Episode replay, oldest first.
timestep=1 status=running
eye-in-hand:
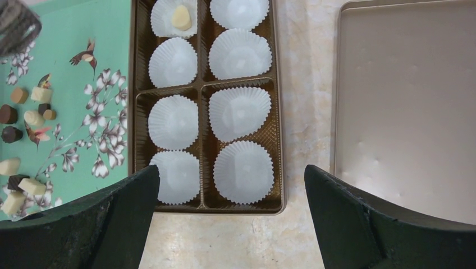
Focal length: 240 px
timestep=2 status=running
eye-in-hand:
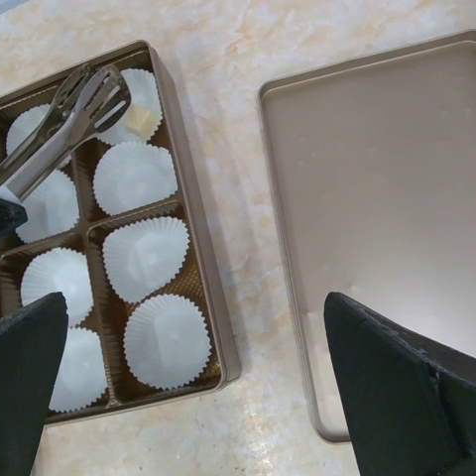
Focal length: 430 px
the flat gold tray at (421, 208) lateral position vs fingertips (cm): 18.5 to the right
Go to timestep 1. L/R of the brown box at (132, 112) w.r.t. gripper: left
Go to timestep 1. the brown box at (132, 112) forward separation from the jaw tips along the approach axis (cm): 15.6
